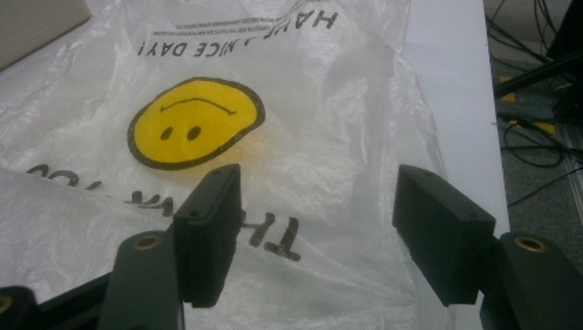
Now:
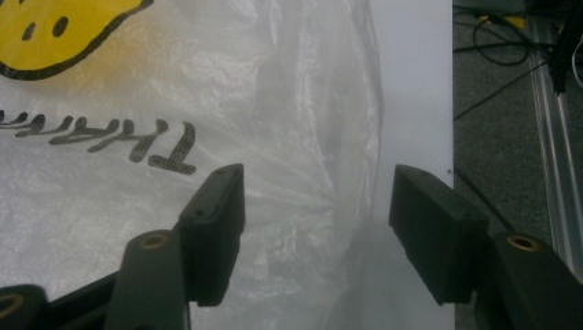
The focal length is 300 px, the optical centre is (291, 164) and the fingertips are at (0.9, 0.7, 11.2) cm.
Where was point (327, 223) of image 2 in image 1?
[411, 315]
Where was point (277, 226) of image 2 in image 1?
[365, 313]
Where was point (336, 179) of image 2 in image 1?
[416, 277]
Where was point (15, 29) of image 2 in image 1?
[155, 130]
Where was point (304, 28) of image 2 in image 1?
[384, 150]
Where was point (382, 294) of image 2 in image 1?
out of view
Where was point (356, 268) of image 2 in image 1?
out of view
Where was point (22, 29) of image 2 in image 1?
[161, 131]
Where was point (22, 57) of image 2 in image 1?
[160, 151]
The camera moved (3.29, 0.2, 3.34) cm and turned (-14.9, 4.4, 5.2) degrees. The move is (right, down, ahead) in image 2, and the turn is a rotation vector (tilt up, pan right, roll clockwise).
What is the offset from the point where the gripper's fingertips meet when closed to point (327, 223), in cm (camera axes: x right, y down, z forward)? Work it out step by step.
Same point in image 1: (411, 315)
Lens distortion: small
Corrected for the turn = (411, 315) rotated by (14.9, -4.4, -5.2) degrees = (385, 215)
Shift in x = 385 - 327 = 58 px
Pixels from centre = 385 - 291 = 94 px
Depth = (focal length * move right - pixels from centre * move ahead) / shift = (300 * 3.29 - 94 * 3.34) / 58 = (987 - 313.96) / 58 = 673.04 / 58 = 11.6 cm
Right of the camera = (x - centre x) * depth / focal length = (327 - 291) * 11.6 / 300 = 1.4 cm
Down from the camera = (y - centre y) * depth / focal length = (223 - 164) * 11.6 / 300 = 2.3 cm
From the fingertips = (right, down, depth) - fingertips = (1.4, 2.3, 11.6) - (0.9, 0.7, 11.2) = (0.5, 1.6, 0.4) cm
Between the fingers? maybe
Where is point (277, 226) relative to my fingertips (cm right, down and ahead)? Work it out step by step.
Same point in image 1: (365, 313)
Lens distortion: small
Corrected for the turn = (365, 313) rotated by (14.9, -4.4, -5.2) degrees = (344, 218)
Shift in x = 344 - 277 = 67 px
Pixels from centre = 344 - 291 = 53 px
Depth = (focal length * move right - pixels from centre * move ahead) / shift = (300 * 3.29 - 53 * 3.34) / 67 = (987 - 177.02) / 67 = 809.98 / 67 = 12.1 cm
Right of the camera = (x - centre x) * depth / focal length = (277 - 291) * 12.1 / 300 = -0.6 cm
Down from the camera = (y - centre y) * depth / focal length = (226 - 164) * 12.1 / 300 = 2.5 cm
From the fingertips = (right, down, depth) - fingertips = (-0.6, 2.5, 12.1) - (0.9, 0.7, 11.2) = (-1.5, 1.8, 0.9) cm
Between the fingers? no
